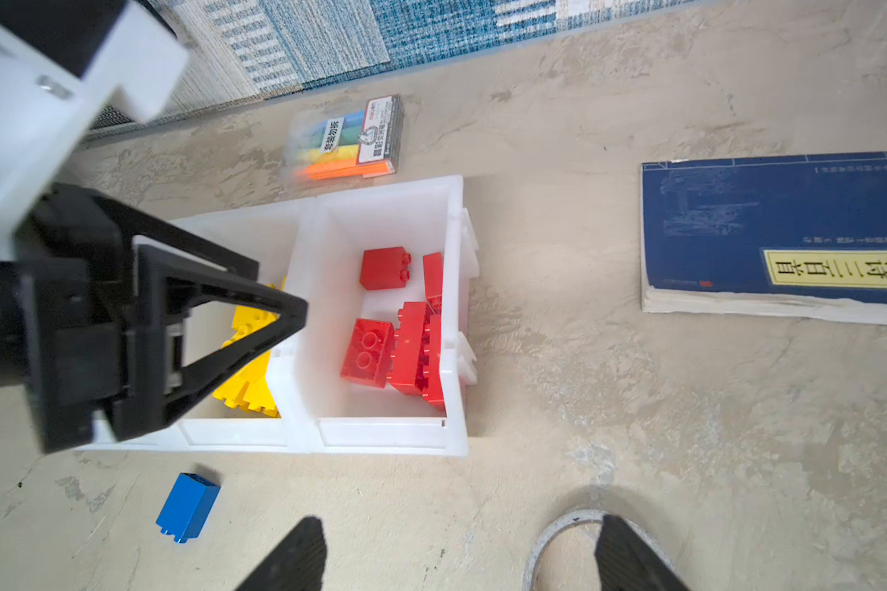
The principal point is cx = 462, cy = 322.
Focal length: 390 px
How is the blue book positioned relative to the camera? Give its x, y, z in cm, where the axes are x right, y down, z forward. (24.7, -5.8, 27.1)
